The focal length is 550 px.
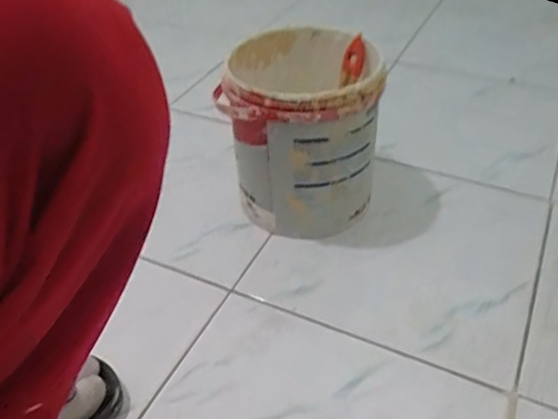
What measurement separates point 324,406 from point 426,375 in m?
0.105

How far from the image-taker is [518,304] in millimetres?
577

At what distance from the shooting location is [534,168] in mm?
821

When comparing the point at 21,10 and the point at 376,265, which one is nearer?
the point at 21,10

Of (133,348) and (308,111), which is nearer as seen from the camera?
(308,111)

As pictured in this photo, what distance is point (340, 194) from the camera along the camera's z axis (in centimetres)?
63.0

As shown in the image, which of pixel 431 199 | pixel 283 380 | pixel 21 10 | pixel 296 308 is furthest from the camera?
pixel 431 199

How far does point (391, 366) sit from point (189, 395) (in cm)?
19.7

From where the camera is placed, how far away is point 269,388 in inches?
20.72

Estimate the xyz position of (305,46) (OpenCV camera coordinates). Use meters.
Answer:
(0.034, -0.203, 0.690)

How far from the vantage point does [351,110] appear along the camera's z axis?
1.792ft

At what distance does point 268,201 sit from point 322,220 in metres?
0.068

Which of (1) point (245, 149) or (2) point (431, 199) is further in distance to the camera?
(2) point (431, 199)

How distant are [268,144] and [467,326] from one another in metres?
0.279

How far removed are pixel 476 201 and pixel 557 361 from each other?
0.777ft

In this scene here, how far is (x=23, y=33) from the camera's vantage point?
0.203m

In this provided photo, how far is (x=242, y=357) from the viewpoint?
1.827 feet

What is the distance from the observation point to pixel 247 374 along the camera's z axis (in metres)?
0.540

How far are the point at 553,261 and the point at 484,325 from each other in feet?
0.535

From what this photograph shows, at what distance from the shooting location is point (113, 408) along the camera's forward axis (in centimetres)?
48.8

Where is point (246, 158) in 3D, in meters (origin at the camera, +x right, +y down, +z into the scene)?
(-0.037, -0.059, 0.642)

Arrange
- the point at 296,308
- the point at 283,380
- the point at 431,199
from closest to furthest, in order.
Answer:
the point at 283,380 < the point at 296,308 < the point at 431,199

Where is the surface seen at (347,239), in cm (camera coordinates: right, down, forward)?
(8.2, 3.6, 65.9)
